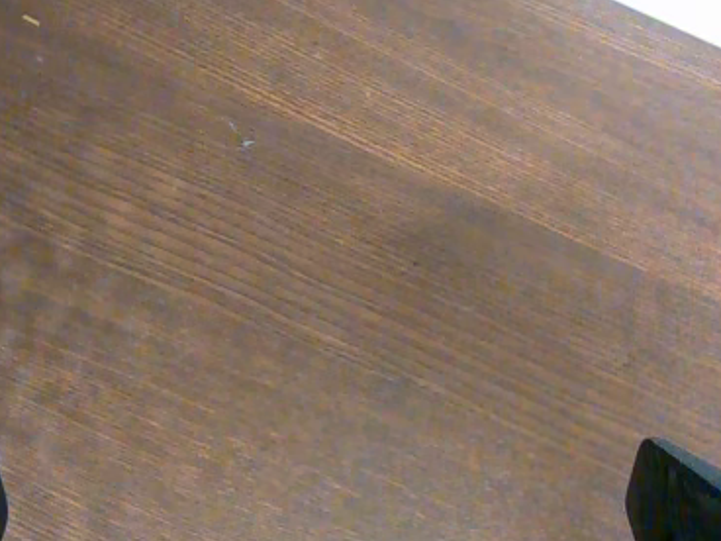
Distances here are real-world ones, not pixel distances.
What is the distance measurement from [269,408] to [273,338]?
33mm

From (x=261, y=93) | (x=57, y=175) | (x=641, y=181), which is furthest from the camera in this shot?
(x=641, y=181)

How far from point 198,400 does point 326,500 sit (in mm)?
75

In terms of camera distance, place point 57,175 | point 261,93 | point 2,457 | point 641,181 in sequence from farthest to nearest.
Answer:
1. point 641,181
2. point 261,93
3. point 57,175
4. point 2,457

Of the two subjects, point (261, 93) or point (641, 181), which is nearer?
point (261, 93)

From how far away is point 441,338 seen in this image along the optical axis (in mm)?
320

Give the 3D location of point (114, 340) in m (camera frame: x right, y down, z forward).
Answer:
(-0.115, 0.033, 0.292)

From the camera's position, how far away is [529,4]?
1.194ft

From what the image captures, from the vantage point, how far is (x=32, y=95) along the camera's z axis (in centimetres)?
30.5

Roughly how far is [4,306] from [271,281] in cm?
12.5

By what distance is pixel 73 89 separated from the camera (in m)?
0.309

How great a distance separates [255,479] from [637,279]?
0.725ft

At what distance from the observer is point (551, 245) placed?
1.112 ft

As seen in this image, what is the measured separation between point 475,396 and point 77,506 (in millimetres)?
191

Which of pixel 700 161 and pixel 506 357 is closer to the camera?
pixel 506 357

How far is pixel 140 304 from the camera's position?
0.974ft

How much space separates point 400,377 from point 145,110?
184mm

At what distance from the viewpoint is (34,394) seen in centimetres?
28.2

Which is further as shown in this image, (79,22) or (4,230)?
(79,22)

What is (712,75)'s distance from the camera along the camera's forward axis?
0.376m

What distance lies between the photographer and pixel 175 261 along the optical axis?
0.303m

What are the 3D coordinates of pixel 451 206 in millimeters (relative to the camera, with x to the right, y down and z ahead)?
(47, -33, 333)

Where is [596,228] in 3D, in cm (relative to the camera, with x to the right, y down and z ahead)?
(12.5, -2.3, 34.5)
